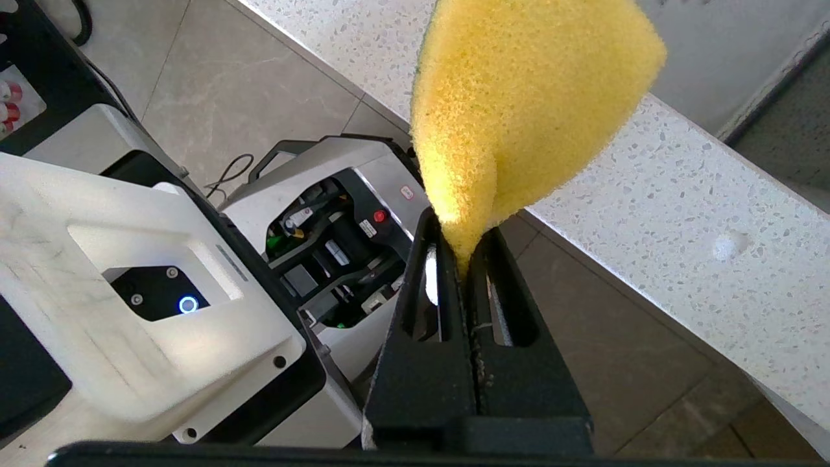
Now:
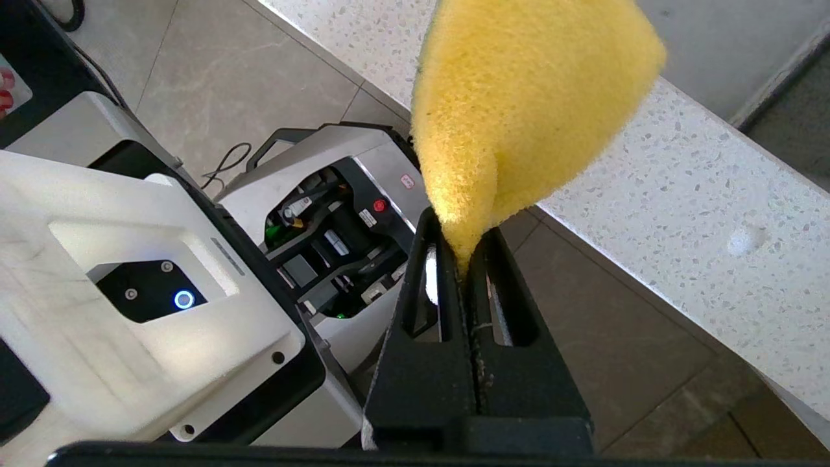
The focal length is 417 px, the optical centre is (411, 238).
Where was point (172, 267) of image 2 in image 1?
[177, 273]
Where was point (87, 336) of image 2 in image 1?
[103, 331]
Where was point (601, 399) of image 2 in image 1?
[601, 410]
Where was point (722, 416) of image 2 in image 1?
[723, 428]
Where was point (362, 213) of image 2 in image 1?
[362, 223]
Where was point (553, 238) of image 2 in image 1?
[552, 248]
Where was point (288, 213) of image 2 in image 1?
[289, 223]
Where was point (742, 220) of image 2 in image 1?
[726, 226]
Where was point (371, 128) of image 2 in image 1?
[371, 140]
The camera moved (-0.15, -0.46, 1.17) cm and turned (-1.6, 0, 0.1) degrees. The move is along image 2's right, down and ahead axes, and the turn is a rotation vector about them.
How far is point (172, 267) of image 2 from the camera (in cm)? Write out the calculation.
Same point in image 1: (177, 273)
Lens distortion: small
With the camera's turn undone = (177, 273) rotated by (1.6, 0, -0.1) degrees = (178, 262)
Shift in x = 178 - 172 = 6 px, too small to triangulate
Depth by eye: about 39.6 cm
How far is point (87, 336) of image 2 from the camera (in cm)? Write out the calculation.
Same point in image 1: (103, 331)
Lens distortion: small
With the camera's turn undone = (103, 331) rotated by (1.6, 0, -0.1) degrees = (105, 319)
Shift in x = 105 - 87 = 18 px
Pixels from centre = 105 - 411 = -306 px
Depth = (focal length * move right - pixels from centre * move ahead) / shift = (417 * (-0.15) - (-306) * 1.17) / 18 = (-62.55 - (-358.02)) / 18 = 295.47 / 18 = 16.4 cm
